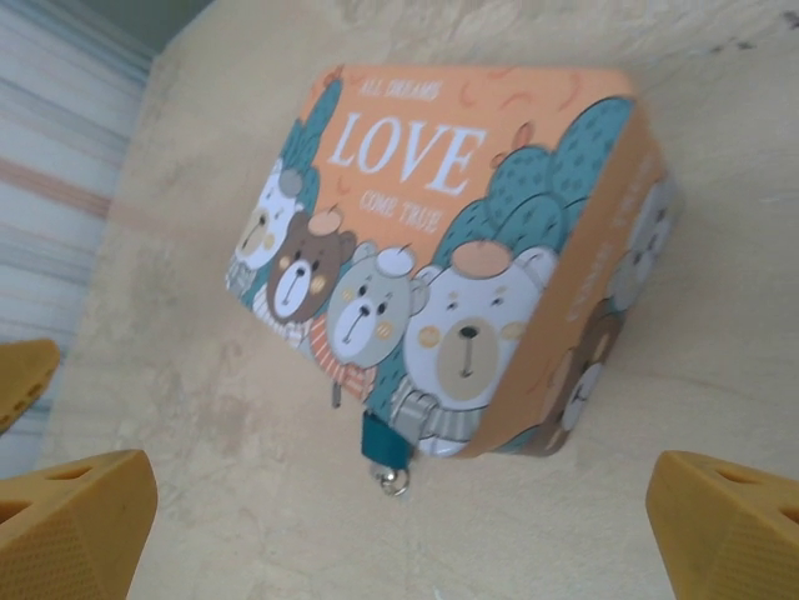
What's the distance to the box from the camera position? about 16.6 centimeters
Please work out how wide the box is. about 12.8 centimeters
